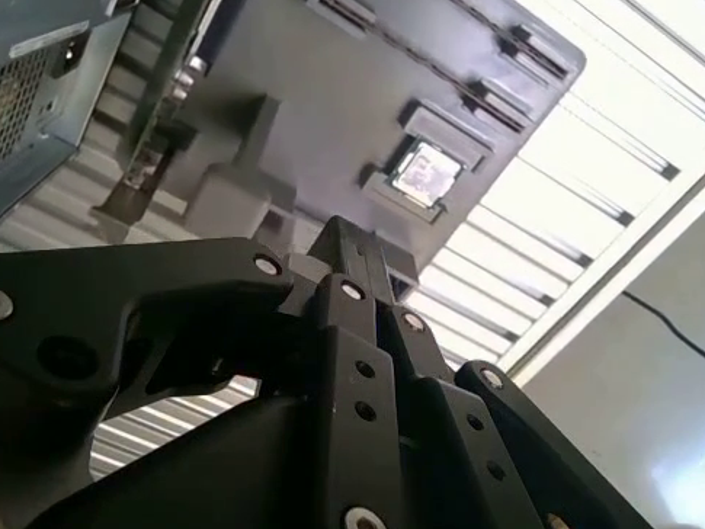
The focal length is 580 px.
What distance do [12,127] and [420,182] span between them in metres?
0.224

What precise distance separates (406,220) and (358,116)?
0.076m

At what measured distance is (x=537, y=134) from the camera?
0.362m

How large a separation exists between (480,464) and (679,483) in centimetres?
138.3

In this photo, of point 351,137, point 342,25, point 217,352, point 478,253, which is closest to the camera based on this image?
point 217,352

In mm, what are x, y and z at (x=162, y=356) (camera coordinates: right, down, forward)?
(-32, 15, 94)

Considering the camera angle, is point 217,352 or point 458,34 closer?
point 217,352

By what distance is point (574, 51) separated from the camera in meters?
0.329

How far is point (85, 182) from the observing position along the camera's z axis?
0.368m

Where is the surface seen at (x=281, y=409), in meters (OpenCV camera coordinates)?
(-0.011, 0.021, 0.085)

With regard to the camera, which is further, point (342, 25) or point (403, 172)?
point (403, 172)

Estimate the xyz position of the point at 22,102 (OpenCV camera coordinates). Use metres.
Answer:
(-0.157, -0.077, 0.264)

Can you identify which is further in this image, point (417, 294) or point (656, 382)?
point (656, 382)

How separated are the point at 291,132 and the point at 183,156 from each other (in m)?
0.068

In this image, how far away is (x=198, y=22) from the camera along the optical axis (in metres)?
0.248

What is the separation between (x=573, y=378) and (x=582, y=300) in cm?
51.2

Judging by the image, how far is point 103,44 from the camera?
1.029 ft

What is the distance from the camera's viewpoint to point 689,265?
24.01 inches

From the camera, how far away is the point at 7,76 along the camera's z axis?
0.235 metres

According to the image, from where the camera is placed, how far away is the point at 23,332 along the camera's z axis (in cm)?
6.7

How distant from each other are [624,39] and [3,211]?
34.7cm

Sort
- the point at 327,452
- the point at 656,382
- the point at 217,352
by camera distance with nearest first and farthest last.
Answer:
the point at 327,452 → the point at 217,352 → the point at 656,382

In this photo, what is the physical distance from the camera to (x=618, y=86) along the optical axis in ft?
1.141
